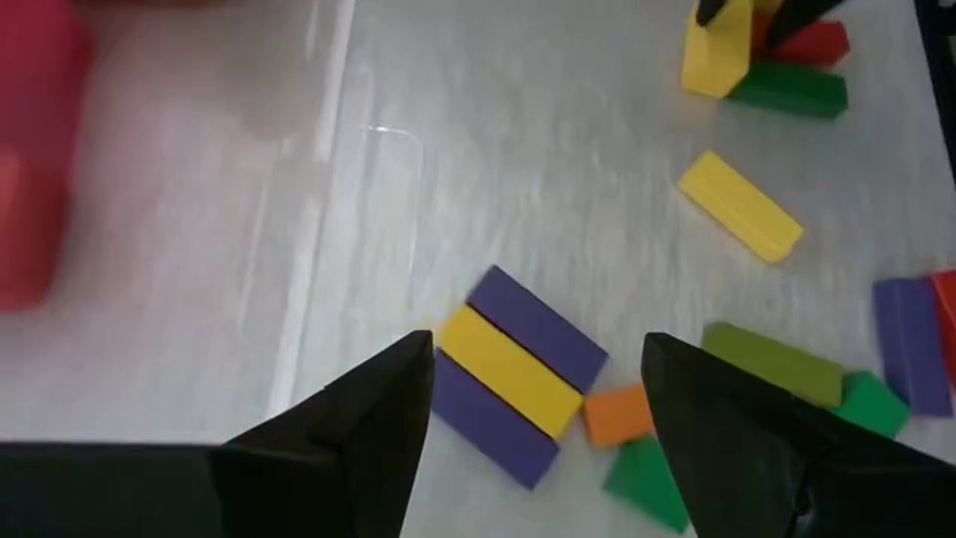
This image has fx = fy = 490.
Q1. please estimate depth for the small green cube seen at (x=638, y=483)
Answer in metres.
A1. 0.213 m

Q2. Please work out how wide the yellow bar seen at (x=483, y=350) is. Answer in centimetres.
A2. 2.4 cm

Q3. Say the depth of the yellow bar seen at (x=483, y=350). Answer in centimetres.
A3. 23.5 cm

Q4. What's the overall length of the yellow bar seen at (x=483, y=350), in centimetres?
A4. 7.4 cm

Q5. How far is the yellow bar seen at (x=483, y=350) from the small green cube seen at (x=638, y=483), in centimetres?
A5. 9.1 cm

